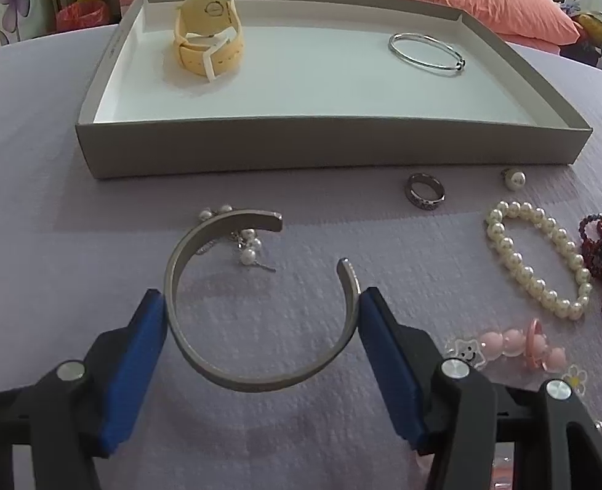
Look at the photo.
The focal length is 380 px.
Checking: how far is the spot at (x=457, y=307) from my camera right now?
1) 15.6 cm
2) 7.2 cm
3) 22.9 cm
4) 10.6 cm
1
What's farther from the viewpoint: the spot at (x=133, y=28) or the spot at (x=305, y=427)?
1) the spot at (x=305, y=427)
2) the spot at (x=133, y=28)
2
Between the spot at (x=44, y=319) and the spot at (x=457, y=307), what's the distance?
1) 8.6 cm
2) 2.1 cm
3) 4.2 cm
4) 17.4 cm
4
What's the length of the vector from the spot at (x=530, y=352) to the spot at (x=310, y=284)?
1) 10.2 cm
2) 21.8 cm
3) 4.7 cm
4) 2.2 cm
1
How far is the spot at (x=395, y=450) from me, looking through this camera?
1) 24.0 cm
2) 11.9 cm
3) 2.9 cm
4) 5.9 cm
2
